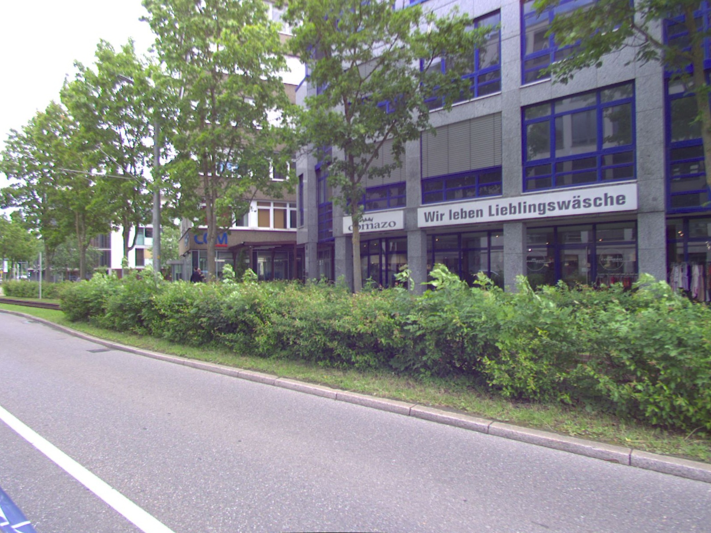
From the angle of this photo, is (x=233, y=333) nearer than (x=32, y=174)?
Yes

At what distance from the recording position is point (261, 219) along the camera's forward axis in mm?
29679

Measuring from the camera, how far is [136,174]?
73.7 ft

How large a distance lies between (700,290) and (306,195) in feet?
54.0

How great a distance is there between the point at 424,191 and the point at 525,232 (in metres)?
4.10

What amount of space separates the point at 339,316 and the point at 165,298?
445 cm

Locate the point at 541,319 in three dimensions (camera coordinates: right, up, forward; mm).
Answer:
(2126, -591, 5169)

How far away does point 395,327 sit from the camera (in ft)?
19.5

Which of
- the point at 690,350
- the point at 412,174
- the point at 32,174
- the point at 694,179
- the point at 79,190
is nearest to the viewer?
the point at 690,350

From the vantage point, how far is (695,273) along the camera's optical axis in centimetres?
1367

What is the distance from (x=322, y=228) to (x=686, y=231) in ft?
48.7

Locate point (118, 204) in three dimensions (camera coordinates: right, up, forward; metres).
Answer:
(-12.63, 3.21, 23.14)

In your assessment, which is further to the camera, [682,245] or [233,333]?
[682,245]

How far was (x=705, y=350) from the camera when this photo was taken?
390 cm

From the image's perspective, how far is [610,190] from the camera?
42.4 ft

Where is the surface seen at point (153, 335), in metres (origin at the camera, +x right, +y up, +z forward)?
(-4.73, -1.57, 10.17)

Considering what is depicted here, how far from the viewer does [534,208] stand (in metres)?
14.2

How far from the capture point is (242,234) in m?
28.7

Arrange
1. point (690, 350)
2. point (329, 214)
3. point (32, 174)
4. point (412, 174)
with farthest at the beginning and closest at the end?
1. point (32, 174)
2. point (329, 214)
3. point (412, 174)
4. point (690, 350)

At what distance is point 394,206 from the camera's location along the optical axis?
1788cm

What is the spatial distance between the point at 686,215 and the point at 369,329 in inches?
517

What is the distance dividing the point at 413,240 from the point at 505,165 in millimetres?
4211
